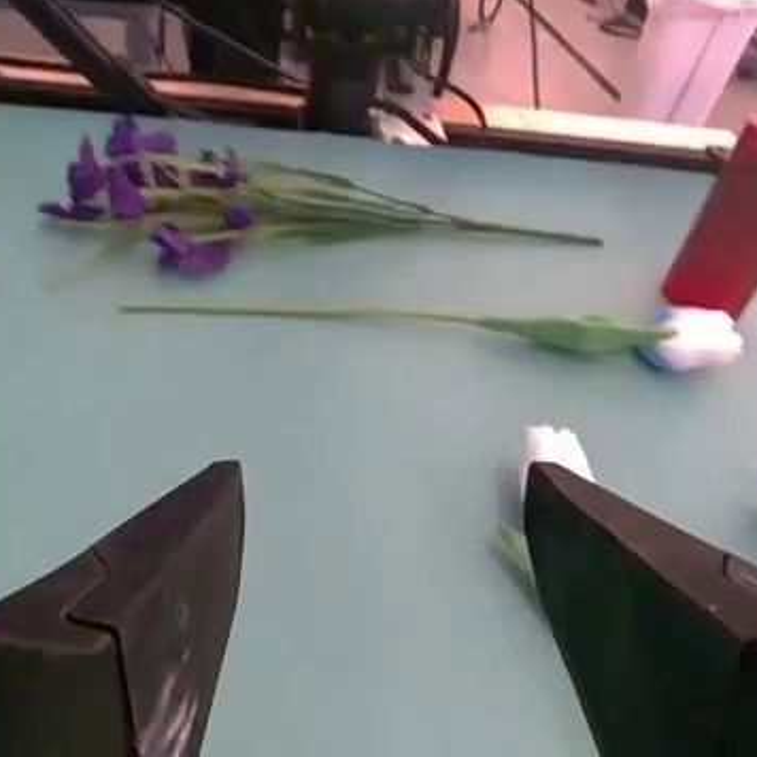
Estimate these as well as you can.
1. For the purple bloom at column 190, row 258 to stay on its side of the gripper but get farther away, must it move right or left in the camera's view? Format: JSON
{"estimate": "left"}
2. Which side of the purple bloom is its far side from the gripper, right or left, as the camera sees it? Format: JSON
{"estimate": "left"}
